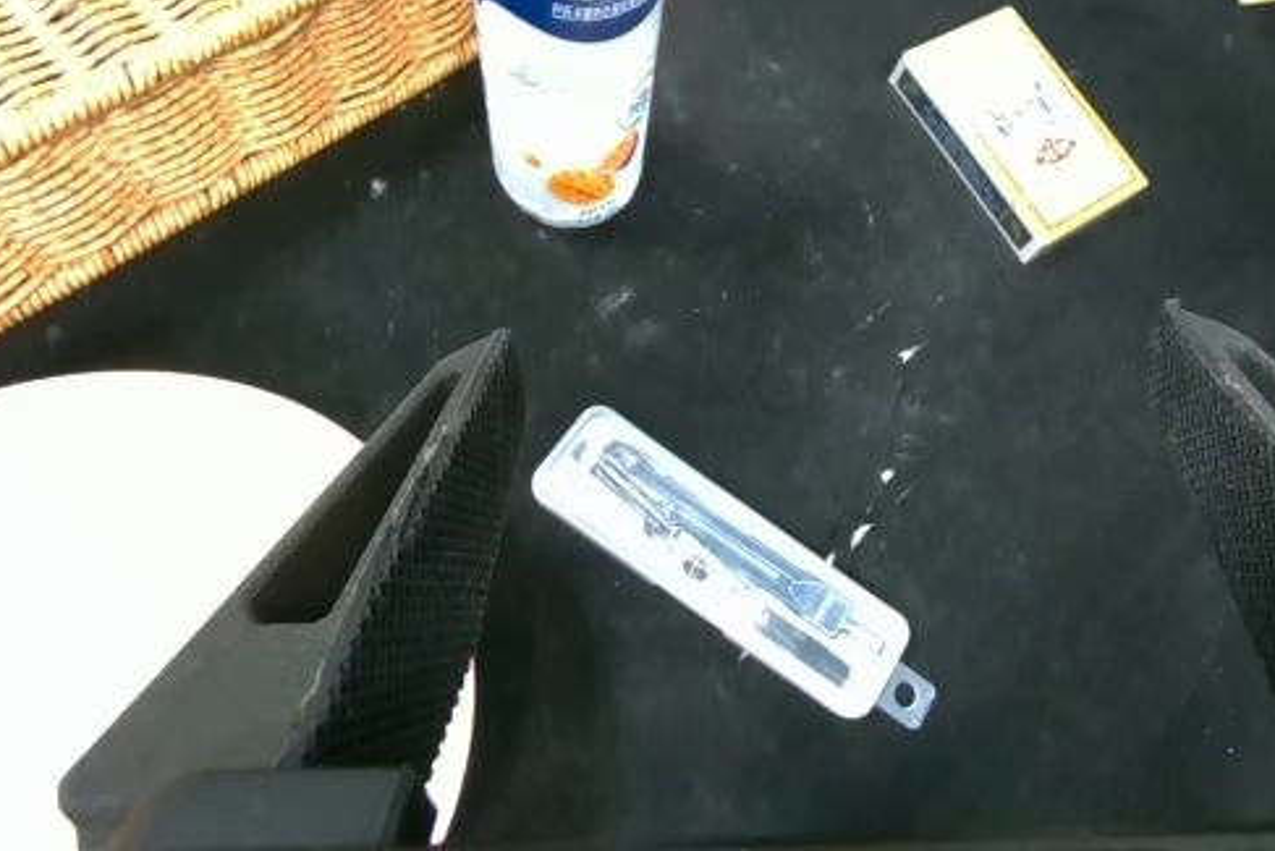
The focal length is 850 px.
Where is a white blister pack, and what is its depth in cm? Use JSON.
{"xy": [616, 485], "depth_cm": 26.3}
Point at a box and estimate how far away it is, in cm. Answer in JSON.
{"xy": [1024, 140], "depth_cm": 33.7}
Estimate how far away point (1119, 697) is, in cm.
28.6
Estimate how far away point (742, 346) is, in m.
0.30
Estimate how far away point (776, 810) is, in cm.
25.0
